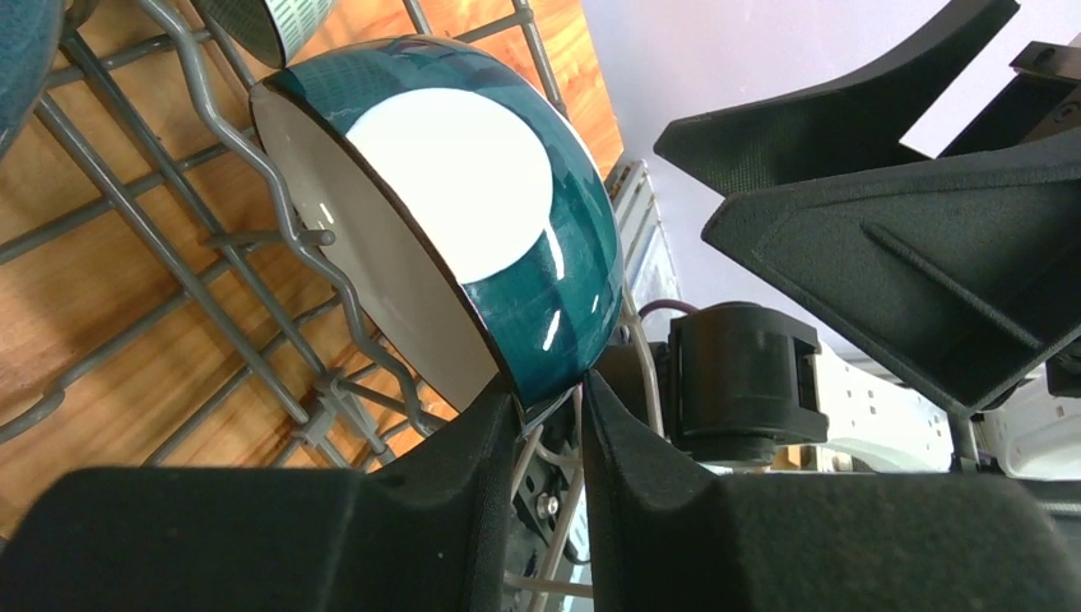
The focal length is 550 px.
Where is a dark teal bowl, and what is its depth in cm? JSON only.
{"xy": [434, 160], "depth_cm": 10.5}
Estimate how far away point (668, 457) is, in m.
0.086
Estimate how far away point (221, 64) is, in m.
0.171
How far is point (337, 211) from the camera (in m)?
0.162
